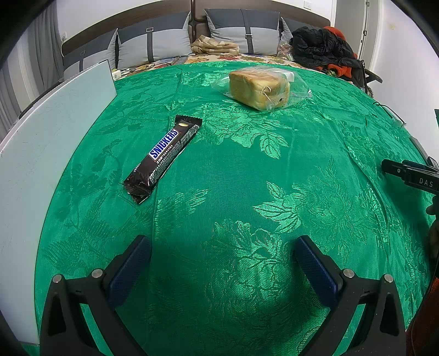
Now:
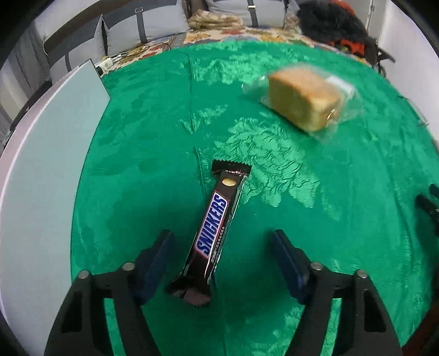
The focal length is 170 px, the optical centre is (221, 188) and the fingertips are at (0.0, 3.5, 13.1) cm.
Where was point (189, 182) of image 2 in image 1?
[159, 133]
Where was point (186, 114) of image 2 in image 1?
[169, 101]
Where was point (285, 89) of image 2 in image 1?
[239, 80]
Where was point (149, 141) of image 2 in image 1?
[139, 115]
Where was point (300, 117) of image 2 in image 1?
[249, 97]
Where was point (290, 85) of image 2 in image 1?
[241, 75]
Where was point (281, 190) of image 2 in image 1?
[224, 137]
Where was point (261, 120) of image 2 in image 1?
[222, 104]
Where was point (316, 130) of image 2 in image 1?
[262, 105]
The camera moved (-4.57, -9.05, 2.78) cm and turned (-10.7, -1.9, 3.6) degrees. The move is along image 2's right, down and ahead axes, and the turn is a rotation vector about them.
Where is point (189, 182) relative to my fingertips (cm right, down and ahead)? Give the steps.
In image 1: (159, 133)
Lens distortion: too large to triangulate
Depth ≈ 14.6 cm
Right of the camera = (x − centre x) × depth / focal length = (189 − 221) × 14.6 / 170 = -2.7 cm
Down from the camera = (y − centre y) × depth / focal length = (182 − 188) × 14.6 / 170 = -0.5 cm
Offset = (right, down, depth) − fingertips = (-2.7, -0.5, 14.6) − (0.0, 3.5, 13.1) = (-2.7, -4.0, 1.5) cm
If I closed now, would that point be between the fingertips? no
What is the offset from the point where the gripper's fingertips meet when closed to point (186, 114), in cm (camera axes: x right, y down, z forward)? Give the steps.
In image 1: (169, 101)
Lens distortion: too large to triangulate
Depth ≈ 18.7 cm
Right of the camera ≈ -4.2 cm
Down from the camera ≈ -9.0 cm
Offset = (right, down, depth) − fingertips = (-4.2, -9.0, 18.7) − (0.0, 3.5, 13.1) = (-4.2, -12.5, 5.6) cm
If I closed now, would that point be between the fingertips? no
